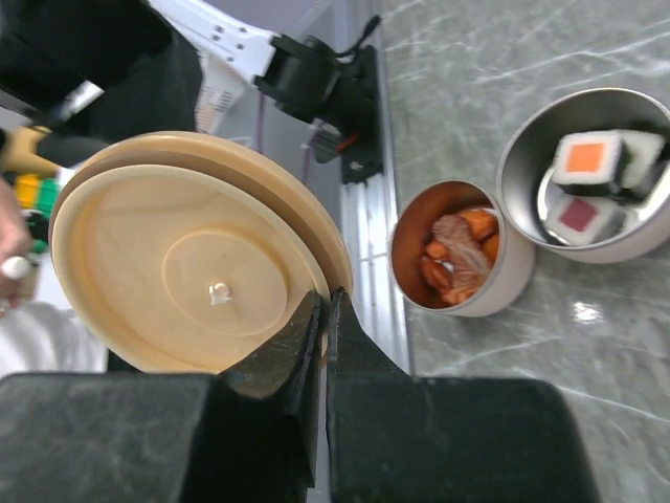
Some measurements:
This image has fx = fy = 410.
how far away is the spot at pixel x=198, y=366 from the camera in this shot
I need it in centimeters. Depth: 17.2 centimeters.
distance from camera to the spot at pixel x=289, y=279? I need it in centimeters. Close to 14.6 centimeters.
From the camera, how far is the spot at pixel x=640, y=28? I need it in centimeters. The depth is 32.8 centimeters.
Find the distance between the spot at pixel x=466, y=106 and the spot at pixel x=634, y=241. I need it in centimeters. Close to 23.9 centimeters.
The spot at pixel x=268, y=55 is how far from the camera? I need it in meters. 0.456 meters, roughly.
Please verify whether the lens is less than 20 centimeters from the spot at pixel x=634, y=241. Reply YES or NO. NO.
